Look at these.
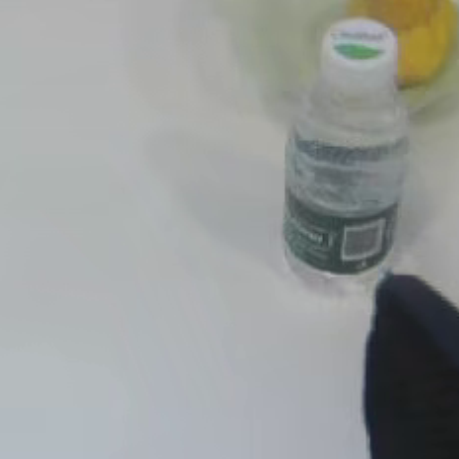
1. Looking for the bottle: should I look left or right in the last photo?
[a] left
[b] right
[b]
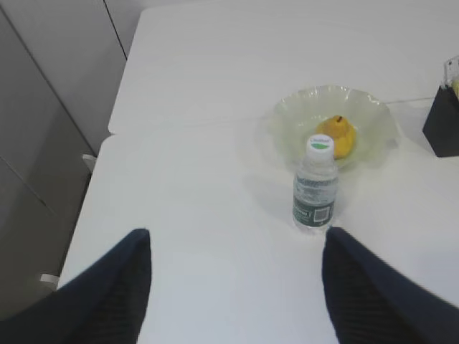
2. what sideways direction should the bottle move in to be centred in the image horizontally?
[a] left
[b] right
[a]
